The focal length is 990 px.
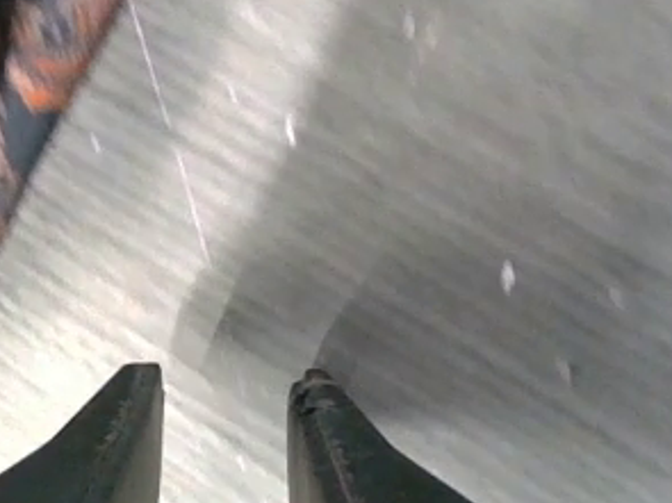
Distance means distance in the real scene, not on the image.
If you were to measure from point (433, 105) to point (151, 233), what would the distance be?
50 millimetres

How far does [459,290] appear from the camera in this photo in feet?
0.44

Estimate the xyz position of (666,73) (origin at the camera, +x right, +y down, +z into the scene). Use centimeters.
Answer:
(3.6, -2.0, 11.3)

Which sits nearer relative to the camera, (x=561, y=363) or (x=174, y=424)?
(x=561, y=363)

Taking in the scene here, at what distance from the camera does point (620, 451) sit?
134 millimetres

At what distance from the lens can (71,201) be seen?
0.15 meters

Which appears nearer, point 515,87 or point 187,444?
point 515,87

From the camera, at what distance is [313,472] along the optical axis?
105 mm

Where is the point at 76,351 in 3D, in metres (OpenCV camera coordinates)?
(-0.045, 0.017, 0.166)

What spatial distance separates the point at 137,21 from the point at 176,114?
0.046 feet

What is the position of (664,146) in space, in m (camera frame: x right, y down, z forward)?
(0.037, -0.012, 0.116)

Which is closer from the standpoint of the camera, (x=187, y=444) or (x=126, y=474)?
(x=126, y=474)

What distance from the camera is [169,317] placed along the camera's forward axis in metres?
0.15

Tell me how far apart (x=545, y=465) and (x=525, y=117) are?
0.05 m

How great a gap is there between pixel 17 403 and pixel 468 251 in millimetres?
93

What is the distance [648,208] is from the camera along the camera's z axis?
0.12 meters

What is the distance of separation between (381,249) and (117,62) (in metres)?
0.05

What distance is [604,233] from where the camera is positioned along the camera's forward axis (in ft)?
0.40

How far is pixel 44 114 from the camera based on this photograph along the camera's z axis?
14.5 centimetres

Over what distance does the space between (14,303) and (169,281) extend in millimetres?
34

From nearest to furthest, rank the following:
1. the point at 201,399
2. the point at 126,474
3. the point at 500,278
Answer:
the point at 126,474, the point at 500,278, the point at 201,399

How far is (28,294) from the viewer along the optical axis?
165 millimetres

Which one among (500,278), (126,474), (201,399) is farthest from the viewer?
(201,399)
